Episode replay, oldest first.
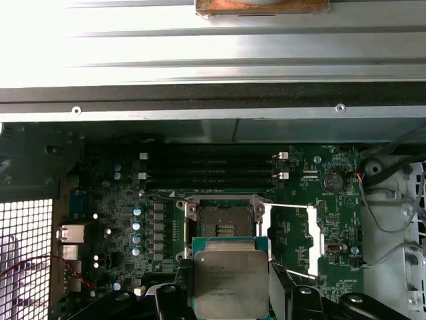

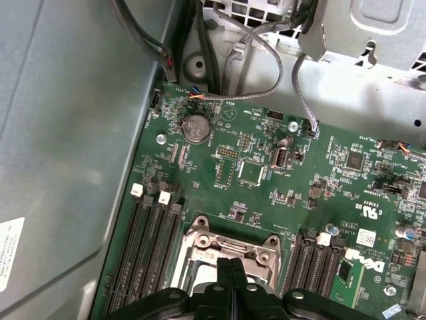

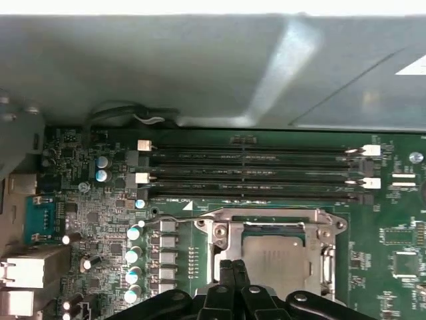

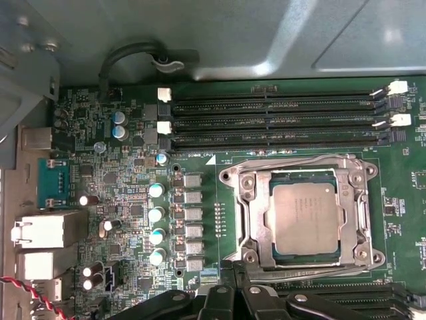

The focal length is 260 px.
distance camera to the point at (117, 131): 6 inches
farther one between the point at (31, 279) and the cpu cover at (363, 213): The cpu cover at (363, 213)
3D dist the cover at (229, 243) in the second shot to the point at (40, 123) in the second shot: 6 inches
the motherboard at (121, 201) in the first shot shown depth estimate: 11 inches
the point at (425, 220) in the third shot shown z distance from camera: 7 inches
